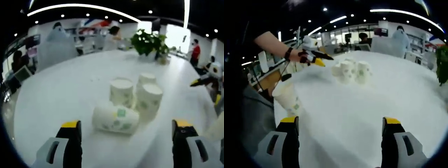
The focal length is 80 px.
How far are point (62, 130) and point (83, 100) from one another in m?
0.195

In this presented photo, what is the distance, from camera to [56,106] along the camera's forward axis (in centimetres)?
23.4

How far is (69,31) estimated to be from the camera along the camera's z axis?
339.0 cm

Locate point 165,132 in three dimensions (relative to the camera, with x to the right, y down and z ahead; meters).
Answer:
(0.131, 0.125, 0.148)

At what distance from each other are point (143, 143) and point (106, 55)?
860 millimetres

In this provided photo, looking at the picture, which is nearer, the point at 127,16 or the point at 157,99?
the point at 157,99

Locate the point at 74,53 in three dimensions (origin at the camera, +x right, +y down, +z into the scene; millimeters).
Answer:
(-439, -346, 828)

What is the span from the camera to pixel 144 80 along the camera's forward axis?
0.218 m

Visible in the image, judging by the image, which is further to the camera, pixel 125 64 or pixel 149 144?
pixel 125 64

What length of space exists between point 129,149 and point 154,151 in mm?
57

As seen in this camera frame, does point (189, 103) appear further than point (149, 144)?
Yes

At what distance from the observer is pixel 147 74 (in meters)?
0.236

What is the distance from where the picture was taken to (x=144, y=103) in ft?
0.566

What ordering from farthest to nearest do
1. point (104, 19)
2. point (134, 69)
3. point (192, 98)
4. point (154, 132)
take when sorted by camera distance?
point (104, 19)
point (134, 69)
point (192, 98)
point (154, 132)

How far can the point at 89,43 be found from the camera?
2183 millimetres

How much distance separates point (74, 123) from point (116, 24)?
6840mm

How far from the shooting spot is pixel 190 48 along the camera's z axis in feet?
9.151

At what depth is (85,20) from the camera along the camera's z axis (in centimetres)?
371.1

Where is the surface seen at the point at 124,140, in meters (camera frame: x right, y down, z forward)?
(0.024, 0.126, 0.150)

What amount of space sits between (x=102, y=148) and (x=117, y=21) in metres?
6.944

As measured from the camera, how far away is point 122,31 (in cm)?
536.4

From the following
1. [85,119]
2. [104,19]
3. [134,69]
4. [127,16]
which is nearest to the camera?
[85,119]

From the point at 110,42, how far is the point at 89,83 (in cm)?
120.5
